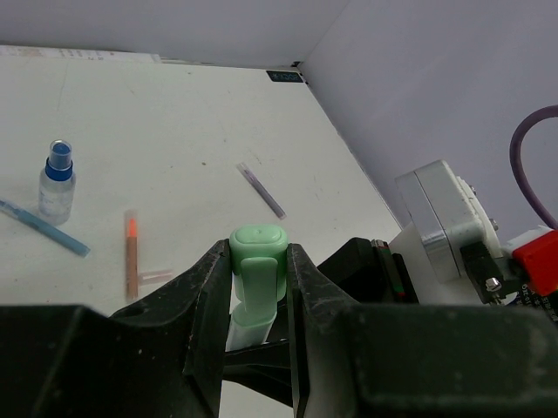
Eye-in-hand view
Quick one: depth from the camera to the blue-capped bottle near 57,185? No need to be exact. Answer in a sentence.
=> The camera is separated from the blue-capped bottle near 57,185 by 0.33 m.
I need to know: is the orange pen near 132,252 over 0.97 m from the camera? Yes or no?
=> no
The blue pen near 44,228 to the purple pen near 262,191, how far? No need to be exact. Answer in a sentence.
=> The blue pen near 44,228 and the purple pen near 262,191 are 0.32 m apart.
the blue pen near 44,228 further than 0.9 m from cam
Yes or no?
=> no
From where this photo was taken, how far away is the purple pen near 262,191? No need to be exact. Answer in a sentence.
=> Seen from the camera, the purple pen near 262,191 lies at a depth of 0.58 m.
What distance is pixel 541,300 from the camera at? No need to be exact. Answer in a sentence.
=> From where the picture was taken, pixel 541,300 is about 0.17 m away.
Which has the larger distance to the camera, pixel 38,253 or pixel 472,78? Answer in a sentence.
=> Of the two, pixel 38,253 and pixel 472,78, the farther is pixel 472,78.
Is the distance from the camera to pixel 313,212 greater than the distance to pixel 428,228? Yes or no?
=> yes
